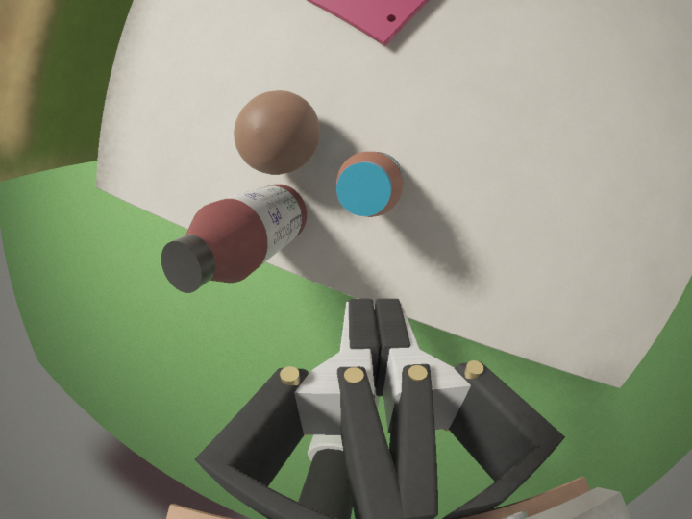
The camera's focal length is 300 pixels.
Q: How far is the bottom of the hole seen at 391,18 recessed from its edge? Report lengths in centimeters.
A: 0.8 centimetres
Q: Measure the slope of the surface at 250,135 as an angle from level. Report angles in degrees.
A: 12 deg
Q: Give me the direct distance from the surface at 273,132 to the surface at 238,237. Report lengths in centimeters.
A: 7.4 centimetres
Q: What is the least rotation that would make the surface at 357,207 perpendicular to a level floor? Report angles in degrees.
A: 90 deg
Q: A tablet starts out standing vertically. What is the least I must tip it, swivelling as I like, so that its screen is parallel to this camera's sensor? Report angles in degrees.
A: 67 deg
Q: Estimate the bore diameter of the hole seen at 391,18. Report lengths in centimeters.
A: 0.7 centimetres
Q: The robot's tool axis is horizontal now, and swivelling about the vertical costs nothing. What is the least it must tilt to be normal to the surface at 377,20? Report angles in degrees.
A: 90 deg
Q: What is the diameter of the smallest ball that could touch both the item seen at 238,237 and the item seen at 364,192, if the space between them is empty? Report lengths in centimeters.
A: 4.8 centimetres
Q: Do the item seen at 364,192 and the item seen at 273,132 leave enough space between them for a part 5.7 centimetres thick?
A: no
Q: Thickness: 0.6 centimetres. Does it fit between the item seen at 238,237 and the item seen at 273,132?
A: yes
